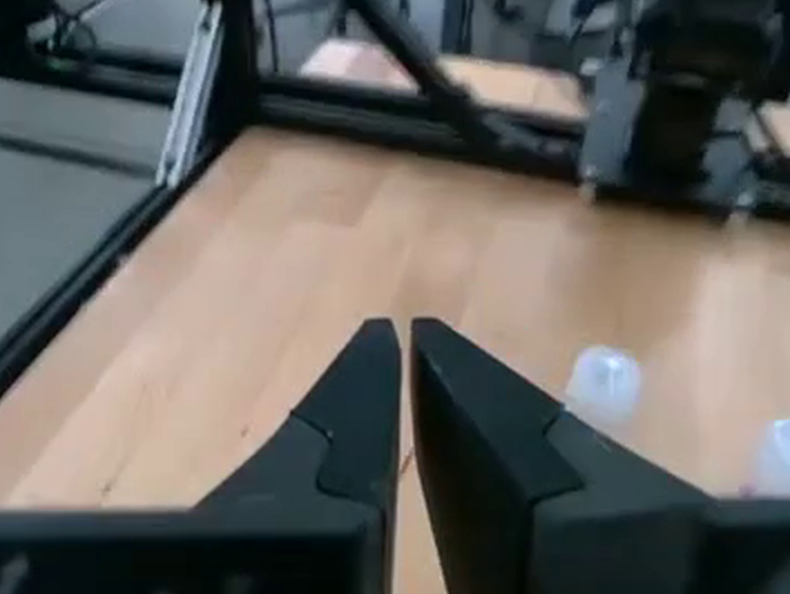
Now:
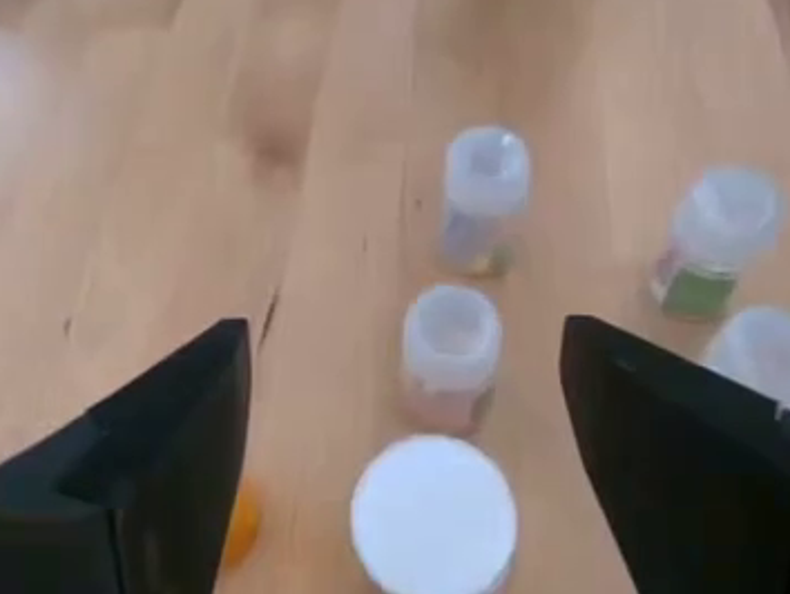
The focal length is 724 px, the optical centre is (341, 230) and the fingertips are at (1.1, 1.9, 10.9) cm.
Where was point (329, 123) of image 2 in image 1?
[475, 327]
